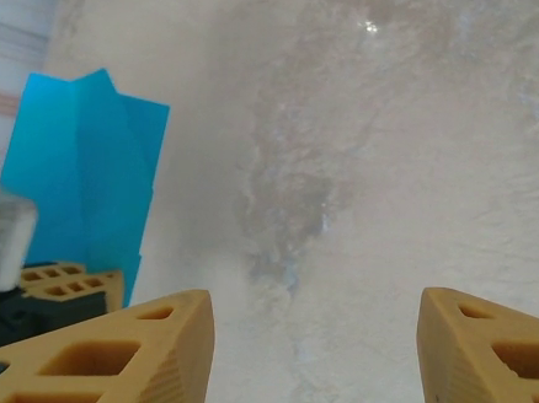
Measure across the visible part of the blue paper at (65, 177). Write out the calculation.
Physical size ≈ 8.6 cm
Edges: (4, 165), (152, 194)
Size in pixels = √((152 − 4)² + (194 − 165)²) = 151 px
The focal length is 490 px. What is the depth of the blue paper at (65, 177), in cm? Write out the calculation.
Distance from the camera = focal length × physical size ÷ size in pixels = 490 × 8.6 ÷ 151 = 27.9 cm
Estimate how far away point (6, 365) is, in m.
0.064
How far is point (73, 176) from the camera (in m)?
0.284
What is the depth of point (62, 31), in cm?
68.9
